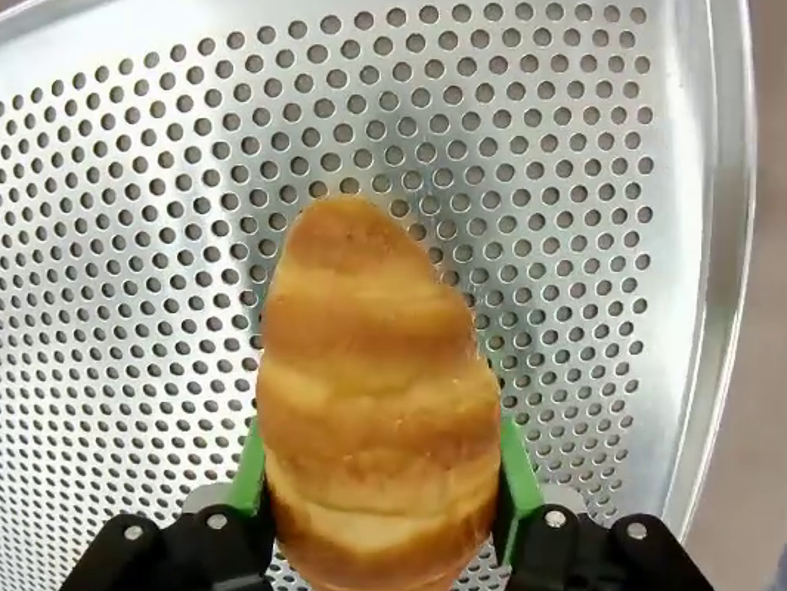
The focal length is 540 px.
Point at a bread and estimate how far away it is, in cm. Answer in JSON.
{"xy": [380, 412], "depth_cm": 10.3}
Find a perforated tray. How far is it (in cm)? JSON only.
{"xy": [532, 92], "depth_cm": 12.7}
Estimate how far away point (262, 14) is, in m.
0.120
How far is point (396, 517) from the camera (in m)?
0.104
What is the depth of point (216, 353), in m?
0.155
